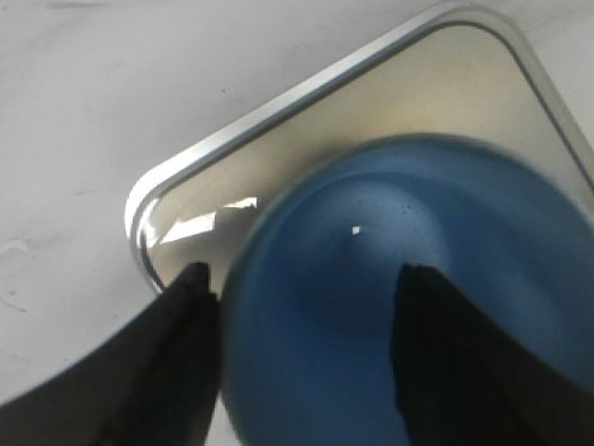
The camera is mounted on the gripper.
Please compare the surface at 240,343 and the surface at 212,409 and say which is nearer to the camera.
Answer:
surface at 212,409
The surface at 286,24 is how far from the camera (centimetres)? Just the number.
Answer:
22.4
Looking at this photo, is the surface at 573,62 or the surface at 430,94 farther from where the picture was taken?
Answer:
surface at 573,62
how far is it the surface at 430,94 to the surface at 211,51
(Unit: centimetres) Just the number.
Answer:
8.4
Checking: how far is the surface at 211,51 from my camera right now (centimetres)? Just the number.
Answer:
22.4
So how far away from us is the surface at 119,171 in this picture (centimetres)? Just the number.
Answer:
22.8
